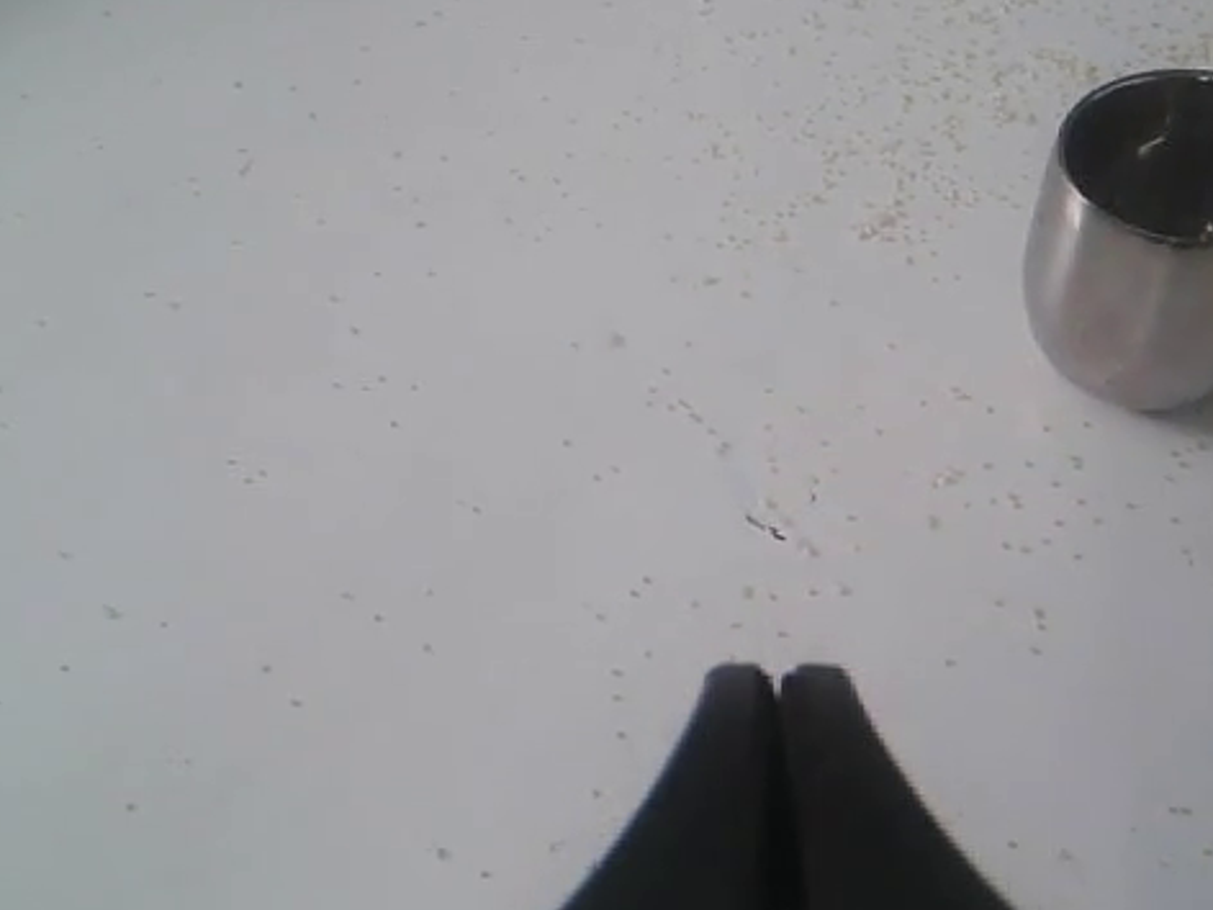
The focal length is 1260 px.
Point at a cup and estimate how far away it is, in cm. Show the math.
Pixel: (1186, 176)
Opposite edges: (1130, 406), (1210, 74)
Size in the image = sqrt((1210 - 1130)^2 + (406 - 74)^2) = 342 px
Physical size ≈ 9.1 cm
Distance from the camera = focal length * physical size / size in the image = 1260 * 9.1 / 342 = 33.5 cm
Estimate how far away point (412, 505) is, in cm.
37.0
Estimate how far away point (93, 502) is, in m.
0.380
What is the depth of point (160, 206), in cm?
46.0
